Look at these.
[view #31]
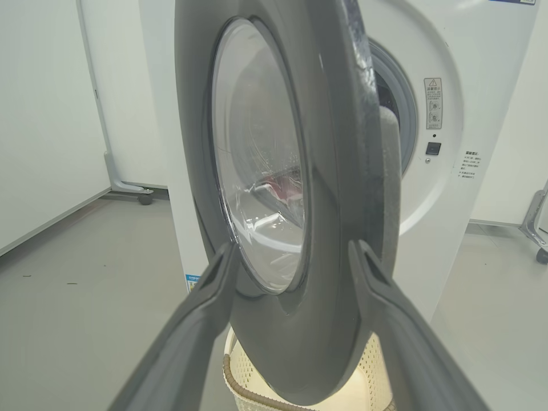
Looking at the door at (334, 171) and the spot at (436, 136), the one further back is the spot at (436, 136).
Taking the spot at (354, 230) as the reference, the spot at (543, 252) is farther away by 84.4 cm.
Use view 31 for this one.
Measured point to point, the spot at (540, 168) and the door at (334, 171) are 131.1 cm apart.
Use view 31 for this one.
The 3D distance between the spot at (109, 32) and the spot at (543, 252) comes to 182.8 cm.
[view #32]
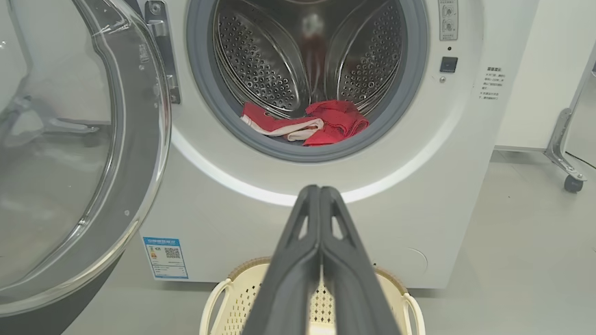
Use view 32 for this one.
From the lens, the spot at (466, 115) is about 46.6 cm away.
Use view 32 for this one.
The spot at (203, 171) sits 54.0 cm from the camera.
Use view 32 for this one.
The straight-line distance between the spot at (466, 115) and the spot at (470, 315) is 42.1 cm.
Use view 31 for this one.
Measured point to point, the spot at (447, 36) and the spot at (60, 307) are 103.8 cm apart.
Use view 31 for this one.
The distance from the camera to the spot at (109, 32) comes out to 105.9 cm.
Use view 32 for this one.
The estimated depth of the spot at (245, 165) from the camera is 55.3 cm.
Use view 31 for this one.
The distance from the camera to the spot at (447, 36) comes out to 38.5 cm.
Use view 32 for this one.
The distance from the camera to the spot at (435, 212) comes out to 55.6 cm.
